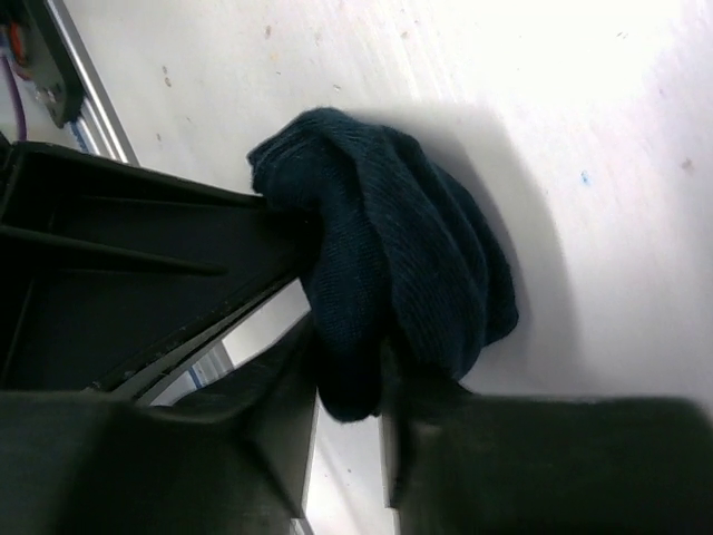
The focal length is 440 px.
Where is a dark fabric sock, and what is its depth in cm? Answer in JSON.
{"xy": [412, 255], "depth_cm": 9.9}
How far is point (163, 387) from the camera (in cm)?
12.1
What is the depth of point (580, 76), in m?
0.081
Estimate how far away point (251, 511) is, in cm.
7.2
